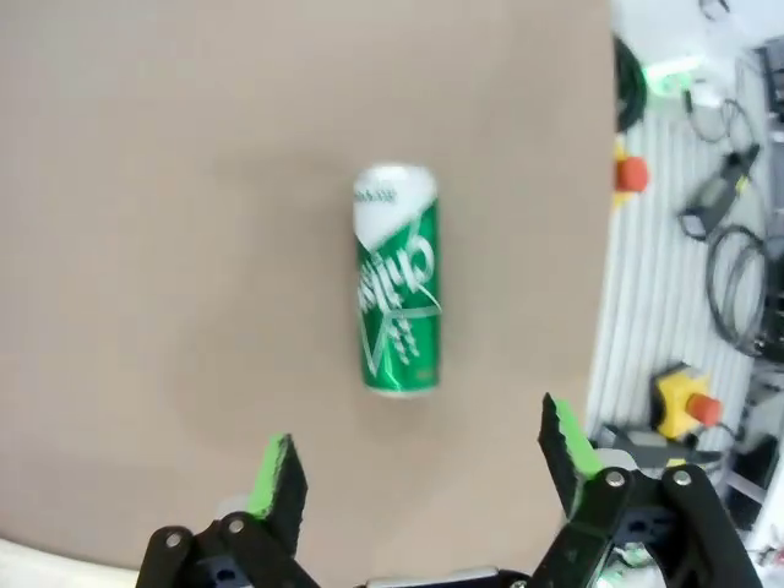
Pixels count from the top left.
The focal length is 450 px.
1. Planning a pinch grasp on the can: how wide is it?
About 4.9 cm.
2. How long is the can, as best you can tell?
About 13.6 cm.
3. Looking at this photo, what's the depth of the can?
About 25.2 cm.
